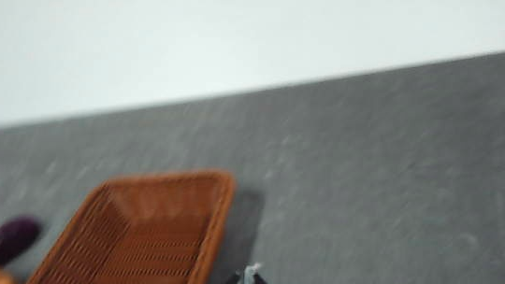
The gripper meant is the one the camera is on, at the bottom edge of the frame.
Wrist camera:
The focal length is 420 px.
**How should I move, left or right, to get my gripper in line with the basket at pixel 122,271? Answer in JSON.**
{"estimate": "left"}

**Going 50 centimeters along the direction the fingers point: short of the basket at pixel 122,271 still? Answer in JSON.**
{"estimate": false}

